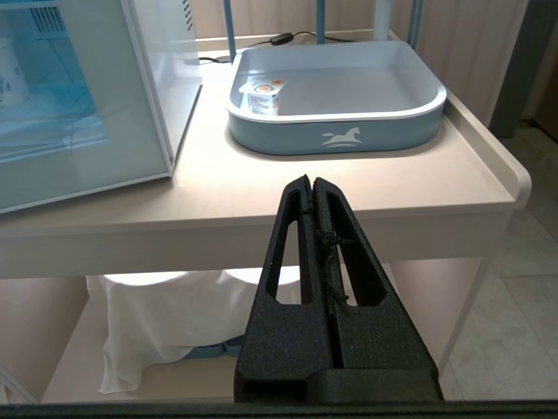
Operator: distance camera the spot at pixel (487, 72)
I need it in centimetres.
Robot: 105.0 centimetres.
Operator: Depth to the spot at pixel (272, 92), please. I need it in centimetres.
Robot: 57.3 centimetres.
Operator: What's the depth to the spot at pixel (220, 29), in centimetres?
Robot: 99.1 centimetres.
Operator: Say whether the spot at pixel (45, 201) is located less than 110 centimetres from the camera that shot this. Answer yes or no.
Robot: Yes.
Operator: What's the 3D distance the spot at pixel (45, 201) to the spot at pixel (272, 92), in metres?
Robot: 0.351 metres.
